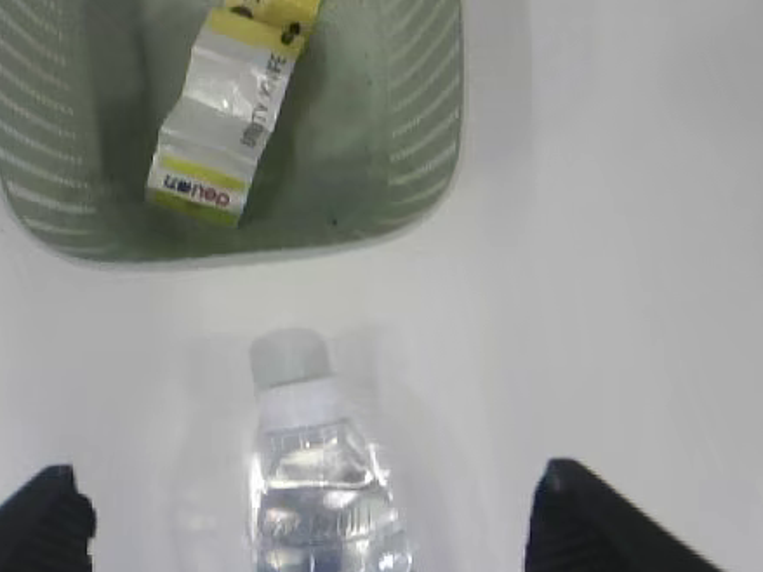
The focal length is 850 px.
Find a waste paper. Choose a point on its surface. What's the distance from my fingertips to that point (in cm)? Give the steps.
Where the fingertips would meet: pixel (304, 486), depth ≈ 12.1 cm
Waste paper: pixel (226, 80), depth ≈ 33.3 cm
Ahead = object depth - fingertip depth = 33.3 - 12.1 = 21.2 cm
Right of the fingertips ≈ -3.2 cm
Down from the fingertips ≈ -11.4 cm
Distance = √(ahead² + right² + down²) = √(21.2² + (-3.2)² + (-11.4)²) = 24.3 cm
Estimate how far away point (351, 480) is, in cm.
31.2
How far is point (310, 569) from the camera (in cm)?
29.8
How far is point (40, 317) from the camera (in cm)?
35.1
